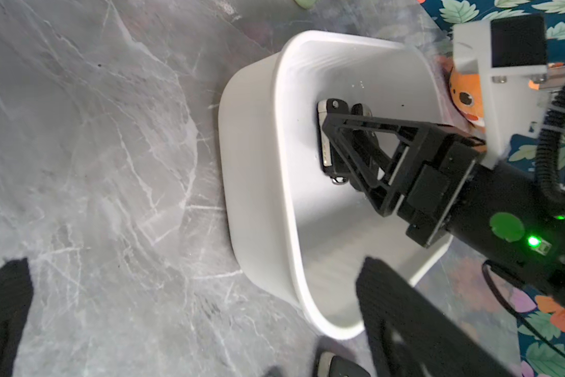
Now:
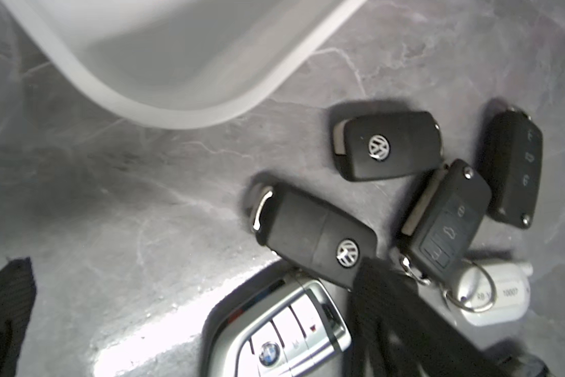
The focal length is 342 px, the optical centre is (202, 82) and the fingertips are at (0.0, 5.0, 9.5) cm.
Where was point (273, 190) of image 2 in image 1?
out of view
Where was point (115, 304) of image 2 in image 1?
out of view
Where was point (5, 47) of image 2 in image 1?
[186, 180]
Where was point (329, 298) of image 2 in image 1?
out of view
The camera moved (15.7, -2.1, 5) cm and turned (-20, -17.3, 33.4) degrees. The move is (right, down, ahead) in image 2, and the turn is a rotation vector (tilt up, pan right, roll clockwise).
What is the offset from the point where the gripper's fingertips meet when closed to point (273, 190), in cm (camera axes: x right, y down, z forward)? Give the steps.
Same point in image 1: out of view, so can't triangulate
Estimated depth: about 17.7 cm
Right of the camera: about 3.7 cm
Down from the camera: about 5.2 cm
Offset = (right, down, depth) - fingertips = (3.7, 5.2, 17.7) - (0.0, 5.0, 9.5) = (3.7, 0.2, 8.2) cm
Would the fingertips close on that exact spot? no
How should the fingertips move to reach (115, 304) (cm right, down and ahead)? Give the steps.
Same point in image 1: out of view, so can't triangulate
Estimated depth: about 16.0 cm
Right of the camera: about -4.0 cm
Down from the camera: about 9.7 cm
Offset = (right, down, depth) - fingertips = (-4.0, 9.7, 16.0) - (0.0, 5.0, 9.5) = (-4.0, 4.7, 6.5) cm
Would the fingertips close on that exact spot? no
